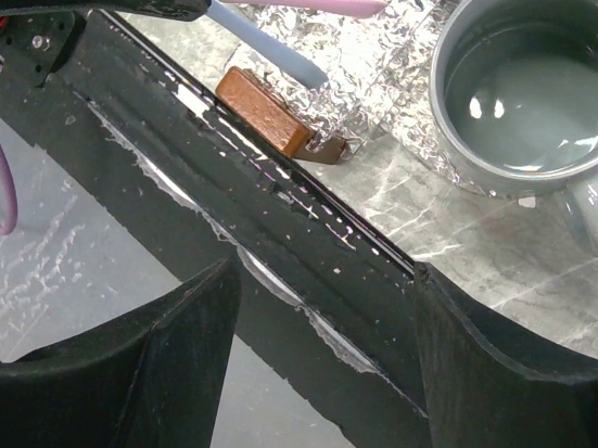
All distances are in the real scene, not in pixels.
Q1. Next, the distance between pixel (280, 20) and pixel (40, 48).
A1. About 9.5 inches.

Q2. checking depth order, pixel (307, 152) or pixel (437, 323) nearer the camera?
A2. Pixel (437, 323).

Q3. I'd like to know the distance between pixel (437, 323) and pixel (153, 72).
A3. About 12.9 inches.

Q4. Camera-wise, pixel (280, 20) or pixel (40, 48), which is closer?
A4. Pixel (280, 20).

